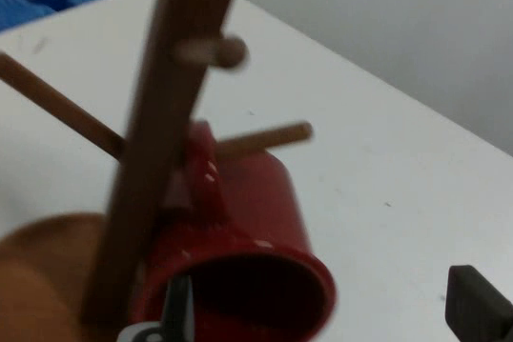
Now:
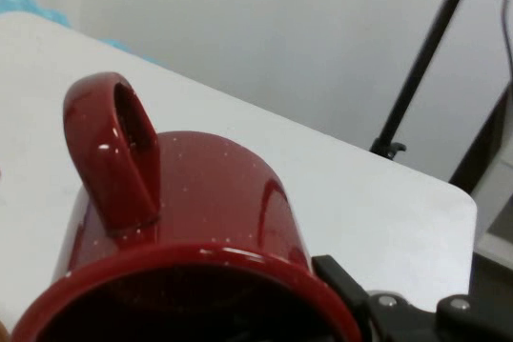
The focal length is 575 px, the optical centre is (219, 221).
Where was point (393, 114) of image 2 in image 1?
out of view
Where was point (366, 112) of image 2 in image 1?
[494, 124]
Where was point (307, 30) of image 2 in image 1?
[452, 29]
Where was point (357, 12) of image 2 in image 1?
[510, 21]
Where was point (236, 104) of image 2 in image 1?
[399, 95]
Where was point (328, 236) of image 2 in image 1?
[492, 245]
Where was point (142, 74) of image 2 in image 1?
[309, 50]
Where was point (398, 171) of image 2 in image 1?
out of view
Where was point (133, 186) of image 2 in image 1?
moved
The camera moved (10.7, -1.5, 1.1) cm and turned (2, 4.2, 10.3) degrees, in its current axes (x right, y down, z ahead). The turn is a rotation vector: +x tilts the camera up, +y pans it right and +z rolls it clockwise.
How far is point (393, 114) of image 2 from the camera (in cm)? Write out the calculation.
Same point in image 1: out of view, so can't triangulate
Depth by eye: about 75.9 cm
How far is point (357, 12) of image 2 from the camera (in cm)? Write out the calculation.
Same point in image 1: (510, 21)
Lens distortion: small
Corrected for the turn = (510, 21) rotated by (-2, -4.2, -10.3) degrees = (419, 6)
Shift in x = 419 - 357 = 62 px
Pixels from centre = 419 - 219 = 200 px
Depth = (focal length * move right - pixels from centre * move ahead) / shift = (575 * 10.7 - 200 * 1.1) / 62 = (6152.5 - 220) / 62 = 5932.5 / 62 = 95.7 cm
